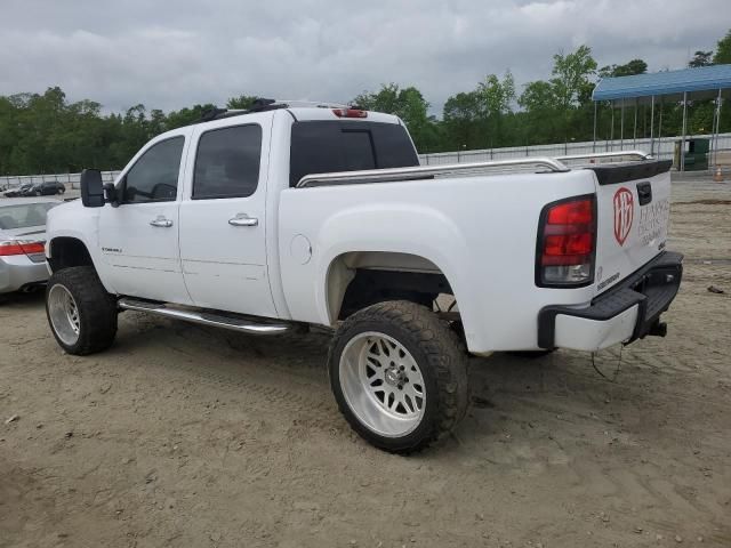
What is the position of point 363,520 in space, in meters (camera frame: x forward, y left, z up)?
(2.97, 0.01, -1.22)

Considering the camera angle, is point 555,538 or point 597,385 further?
point 597,385

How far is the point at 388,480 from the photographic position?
3.29m

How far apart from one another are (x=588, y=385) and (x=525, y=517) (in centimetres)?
175

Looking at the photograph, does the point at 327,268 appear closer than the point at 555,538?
No

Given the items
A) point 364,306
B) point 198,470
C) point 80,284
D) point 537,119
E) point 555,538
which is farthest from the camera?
point 537,119

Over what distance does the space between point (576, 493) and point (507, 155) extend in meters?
34.7

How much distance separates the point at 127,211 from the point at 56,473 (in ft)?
7.32

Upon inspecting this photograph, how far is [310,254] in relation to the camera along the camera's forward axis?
3.70 metres

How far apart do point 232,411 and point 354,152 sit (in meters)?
2.11

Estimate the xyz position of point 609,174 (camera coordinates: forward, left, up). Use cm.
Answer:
(299, -121, 50)

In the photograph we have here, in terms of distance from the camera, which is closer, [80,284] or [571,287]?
[571,287]

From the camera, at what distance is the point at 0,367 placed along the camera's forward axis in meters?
5.56

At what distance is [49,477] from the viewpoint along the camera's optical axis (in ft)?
11.5

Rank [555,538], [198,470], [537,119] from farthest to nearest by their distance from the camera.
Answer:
[537,119]
[198,470]
[555,538]

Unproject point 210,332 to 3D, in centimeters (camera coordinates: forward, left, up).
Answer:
(624, 161, -61)

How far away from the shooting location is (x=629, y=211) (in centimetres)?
332

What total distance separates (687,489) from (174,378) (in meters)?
3.79

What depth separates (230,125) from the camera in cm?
436

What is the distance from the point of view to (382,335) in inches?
133

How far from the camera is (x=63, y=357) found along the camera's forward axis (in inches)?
223

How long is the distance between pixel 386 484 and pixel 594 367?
6.95 feet

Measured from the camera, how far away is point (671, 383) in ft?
14.2
